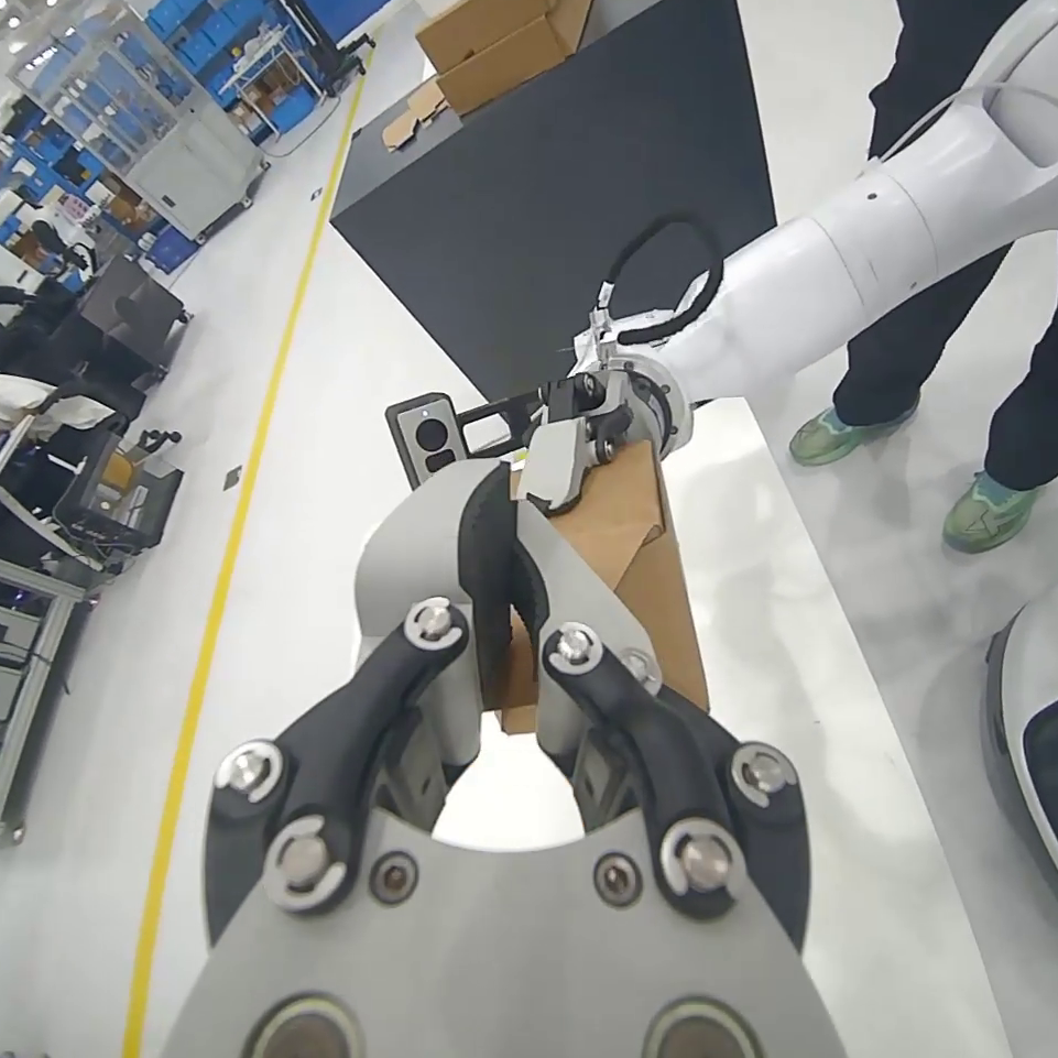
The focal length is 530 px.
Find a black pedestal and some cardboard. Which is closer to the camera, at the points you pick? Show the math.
Black pedestal: pixel (492, 226), depth ≈ 95.1 cm
Cardboard: pixel (620, 529), depth ≈ 16.2 cm
Compare the depths: 16.2 < 95.1
Closer: cardboard
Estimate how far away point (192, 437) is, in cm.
301.9
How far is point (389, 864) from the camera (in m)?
0.060
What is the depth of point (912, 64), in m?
0.491
